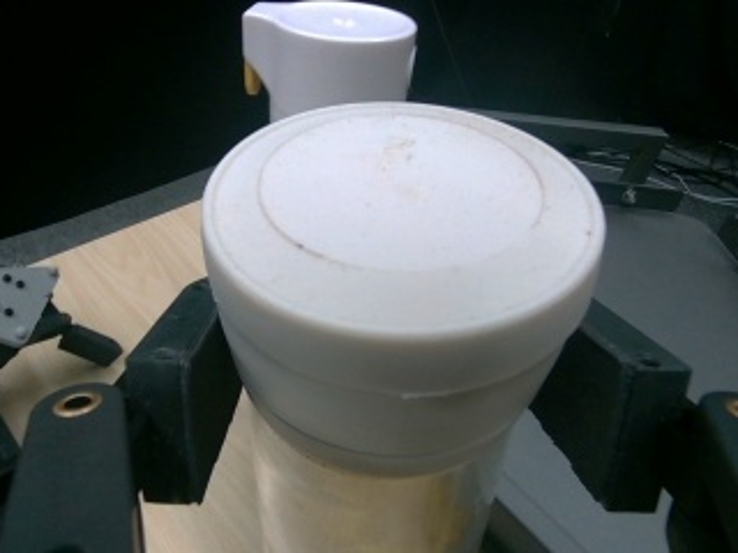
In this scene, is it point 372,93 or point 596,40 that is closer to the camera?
point 372,93

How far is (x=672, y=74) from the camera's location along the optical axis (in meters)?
2.45

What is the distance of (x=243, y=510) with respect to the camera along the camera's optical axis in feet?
0.91

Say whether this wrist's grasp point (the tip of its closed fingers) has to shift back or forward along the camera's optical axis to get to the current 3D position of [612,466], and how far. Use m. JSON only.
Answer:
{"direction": "back", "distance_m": 0.044}

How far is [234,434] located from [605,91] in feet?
8.01

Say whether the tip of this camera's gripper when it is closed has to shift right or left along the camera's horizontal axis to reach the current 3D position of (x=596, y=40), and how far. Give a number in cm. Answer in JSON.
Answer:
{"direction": "right", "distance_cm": 85.9}

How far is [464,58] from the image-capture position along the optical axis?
5.932 feet

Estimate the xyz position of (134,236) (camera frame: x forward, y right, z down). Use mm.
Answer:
(452, -218, -38)

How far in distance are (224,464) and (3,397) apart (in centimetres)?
16.1

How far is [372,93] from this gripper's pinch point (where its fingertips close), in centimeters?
10.3

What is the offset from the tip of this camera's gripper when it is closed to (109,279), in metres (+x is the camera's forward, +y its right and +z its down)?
(0.293, -0.219, -0.004)

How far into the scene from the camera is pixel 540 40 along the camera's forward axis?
71.51 inches

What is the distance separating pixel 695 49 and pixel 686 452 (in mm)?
2903

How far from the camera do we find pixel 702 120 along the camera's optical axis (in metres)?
2.47

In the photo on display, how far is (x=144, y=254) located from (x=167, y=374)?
0.41m

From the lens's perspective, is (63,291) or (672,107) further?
(672,107)

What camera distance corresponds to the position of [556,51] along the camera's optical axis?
186.5 centimetres

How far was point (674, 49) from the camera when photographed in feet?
7.88

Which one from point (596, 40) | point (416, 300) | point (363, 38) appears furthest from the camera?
point (596, 40)

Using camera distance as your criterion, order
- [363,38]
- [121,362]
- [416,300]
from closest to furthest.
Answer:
[416,300] → [363,38] → [121,362]

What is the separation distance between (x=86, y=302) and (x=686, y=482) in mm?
415

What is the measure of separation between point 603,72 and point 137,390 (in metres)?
2.48

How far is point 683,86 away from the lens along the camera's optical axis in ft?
8.03

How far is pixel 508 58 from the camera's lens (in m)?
1.83

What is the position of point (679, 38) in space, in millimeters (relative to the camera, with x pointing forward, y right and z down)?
(2367, 1404, -1085)

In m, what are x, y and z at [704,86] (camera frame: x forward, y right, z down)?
(2.406, 1.539, -0.876)

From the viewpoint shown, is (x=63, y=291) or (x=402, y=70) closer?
(x=402, y=70)
